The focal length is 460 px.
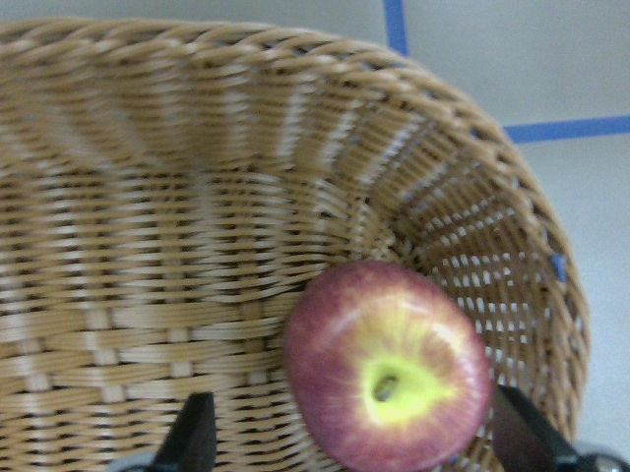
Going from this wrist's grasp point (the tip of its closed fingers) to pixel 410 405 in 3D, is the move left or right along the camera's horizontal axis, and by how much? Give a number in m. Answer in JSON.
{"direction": "right", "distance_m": 0.022}

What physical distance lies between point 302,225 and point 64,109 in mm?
108

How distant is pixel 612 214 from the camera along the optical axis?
25.8 cm

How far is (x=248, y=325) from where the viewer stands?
0.698ft

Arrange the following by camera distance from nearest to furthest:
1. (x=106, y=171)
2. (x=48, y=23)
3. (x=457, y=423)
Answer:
1. (x=48, y=23)
2. (x=457, y=423)
3. (x=106, y=171)

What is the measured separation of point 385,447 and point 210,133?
0.141m

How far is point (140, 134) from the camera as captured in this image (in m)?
0.188

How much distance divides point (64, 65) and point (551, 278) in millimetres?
195

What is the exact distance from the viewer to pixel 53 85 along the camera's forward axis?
159 millimetres

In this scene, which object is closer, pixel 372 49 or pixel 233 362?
pixel 372 49

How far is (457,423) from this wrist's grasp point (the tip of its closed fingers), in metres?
0.042

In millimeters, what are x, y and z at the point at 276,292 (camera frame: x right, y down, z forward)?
(-19, 27, 216)

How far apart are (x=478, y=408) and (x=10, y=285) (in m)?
0.200

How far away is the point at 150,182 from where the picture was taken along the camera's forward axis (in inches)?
8.06

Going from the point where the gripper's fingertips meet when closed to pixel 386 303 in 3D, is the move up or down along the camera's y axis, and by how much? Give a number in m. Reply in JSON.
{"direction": "up", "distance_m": 0.033}

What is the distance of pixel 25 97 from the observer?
0.532 ft

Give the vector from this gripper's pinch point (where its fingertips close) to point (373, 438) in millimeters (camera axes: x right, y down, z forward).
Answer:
(9, 15, 4)

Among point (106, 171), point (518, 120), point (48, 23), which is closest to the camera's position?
point (48, 23)

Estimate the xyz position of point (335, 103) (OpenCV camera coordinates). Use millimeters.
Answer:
(7, -52, 179)

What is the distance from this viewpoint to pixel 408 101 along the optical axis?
0.557 feet

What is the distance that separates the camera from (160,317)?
8.12 inches

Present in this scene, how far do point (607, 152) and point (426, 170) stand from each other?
130 mm

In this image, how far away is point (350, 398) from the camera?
0.164m

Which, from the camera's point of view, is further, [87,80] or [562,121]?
[562,121]

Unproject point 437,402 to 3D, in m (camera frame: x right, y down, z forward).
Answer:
(0.044, 0.061, 0.167)

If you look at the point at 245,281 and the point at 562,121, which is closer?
the point at 245,281

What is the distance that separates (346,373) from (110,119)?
0.433 ft
